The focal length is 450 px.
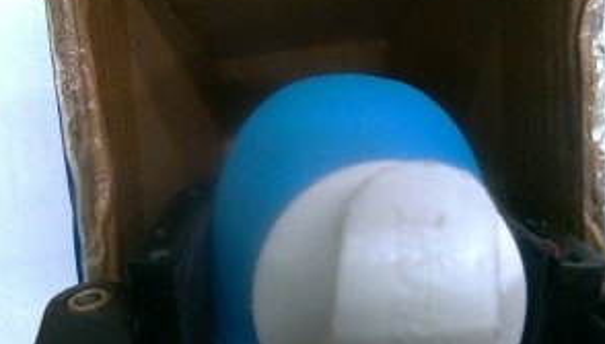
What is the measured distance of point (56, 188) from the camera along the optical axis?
0.254m

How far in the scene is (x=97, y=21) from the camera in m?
0.090

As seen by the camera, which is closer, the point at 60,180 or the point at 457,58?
the point at 457,58

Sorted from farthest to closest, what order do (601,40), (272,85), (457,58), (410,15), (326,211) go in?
(272,85) > (410,15) > (457,58) > (601,40) > (326,211)

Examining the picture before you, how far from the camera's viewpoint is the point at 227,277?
2.98 inches

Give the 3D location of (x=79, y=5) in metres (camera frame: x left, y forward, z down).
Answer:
(0.042, 0.084, -0.031)

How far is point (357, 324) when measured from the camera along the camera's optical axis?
56 millimetres

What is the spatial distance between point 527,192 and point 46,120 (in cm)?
25.5

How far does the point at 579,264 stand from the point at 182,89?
0.126 meters

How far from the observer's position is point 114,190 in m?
0.089

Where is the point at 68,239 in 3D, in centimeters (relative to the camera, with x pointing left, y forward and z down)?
(13.4, 25.4, 3.9)

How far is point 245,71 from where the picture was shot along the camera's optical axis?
23.8 cm

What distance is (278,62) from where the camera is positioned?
0.781 ft

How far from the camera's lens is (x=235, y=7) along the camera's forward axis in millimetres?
159

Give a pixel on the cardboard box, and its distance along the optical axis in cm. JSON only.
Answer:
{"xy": [85, 143], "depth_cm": 8.4}

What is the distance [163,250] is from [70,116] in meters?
0.033

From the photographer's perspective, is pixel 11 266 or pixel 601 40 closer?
pixel 601 40

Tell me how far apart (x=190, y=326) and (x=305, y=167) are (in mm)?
32
